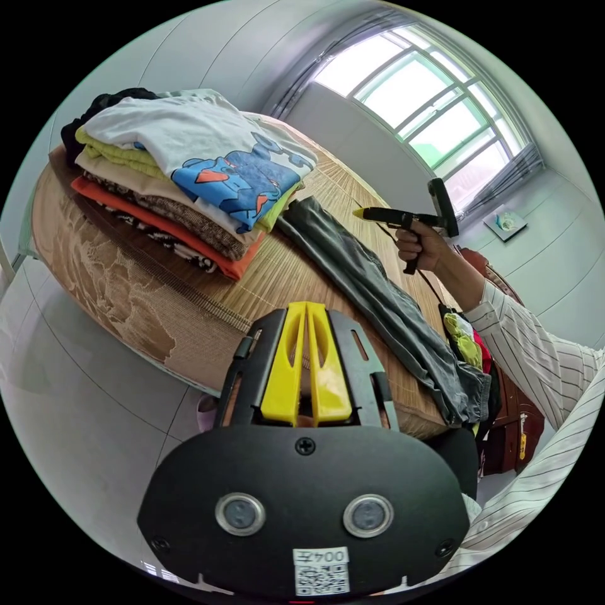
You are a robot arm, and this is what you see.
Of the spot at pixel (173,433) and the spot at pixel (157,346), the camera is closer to the spot at pixel (157,346).
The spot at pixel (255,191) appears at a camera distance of 15 centimetres.
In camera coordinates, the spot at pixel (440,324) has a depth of 78 centimetres.
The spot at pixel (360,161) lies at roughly 180 centimetres from the camera.
